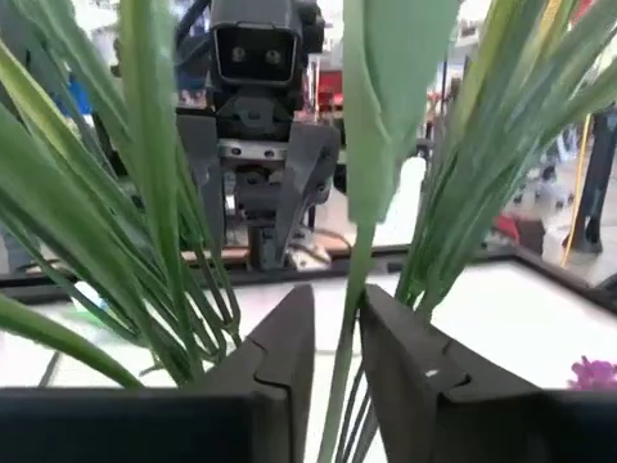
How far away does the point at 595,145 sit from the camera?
2.84 metres

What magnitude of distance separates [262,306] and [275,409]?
463 mm

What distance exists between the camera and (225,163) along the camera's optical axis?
0.860ft

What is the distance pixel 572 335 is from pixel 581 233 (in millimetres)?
3050

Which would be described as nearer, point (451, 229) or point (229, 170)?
point (451, 229)

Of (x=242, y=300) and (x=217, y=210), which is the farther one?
(x=242, y=300)

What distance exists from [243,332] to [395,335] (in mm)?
392

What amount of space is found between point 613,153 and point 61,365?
11.204 feet

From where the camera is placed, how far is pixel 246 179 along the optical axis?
0.910 feet

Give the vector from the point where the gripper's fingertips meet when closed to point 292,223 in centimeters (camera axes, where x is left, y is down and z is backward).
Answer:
(1.6, -2.3, -10.7)

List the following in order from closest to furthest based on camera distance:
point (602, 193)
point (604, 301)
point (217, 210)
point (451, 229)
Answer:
point (451, 229)
point (217, 210)
point (604, 301)
point (602, 193)

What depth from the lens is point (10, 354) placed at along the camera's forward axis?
15.94 inches

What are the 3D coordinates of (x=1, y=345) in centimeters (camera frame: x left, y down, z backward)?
(32.1, 11.9, -42.2)

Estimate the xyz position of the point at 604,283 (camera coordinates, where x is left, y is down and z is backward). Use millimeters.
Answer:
(-351, 62, -496)

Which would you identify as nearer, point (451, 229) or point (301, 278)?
point (451, 229)

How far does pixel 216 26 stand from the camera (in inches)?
8.39

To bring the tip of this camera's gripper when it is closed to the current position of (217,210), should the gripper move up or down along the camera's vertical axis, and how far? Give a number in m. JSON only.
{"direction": "up", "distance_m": 0.030}

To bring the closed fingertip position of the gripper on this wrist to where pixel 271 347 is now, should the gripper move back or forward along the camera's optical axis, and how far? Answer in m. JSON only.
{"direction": "back", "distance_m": 0.039}

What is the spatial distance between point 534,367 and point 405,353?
1.273 feet

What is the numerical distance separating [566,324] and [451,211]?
0.45 m

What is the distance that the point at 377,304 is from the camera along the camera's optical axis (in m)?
0.09

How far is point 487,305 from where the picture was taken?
502 mm

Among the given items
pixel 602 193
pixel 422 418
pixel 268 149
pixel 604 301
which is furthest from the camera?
pixel 602 193

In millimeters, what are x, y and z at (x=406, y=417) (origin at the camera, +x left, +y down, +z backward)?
(-16, 31, -70)

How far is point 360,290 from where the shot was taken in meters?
0.10

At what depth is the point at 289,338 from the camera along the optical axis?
2.89 inches

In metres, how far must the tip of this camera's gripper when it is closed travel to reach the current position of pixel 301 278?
0.47
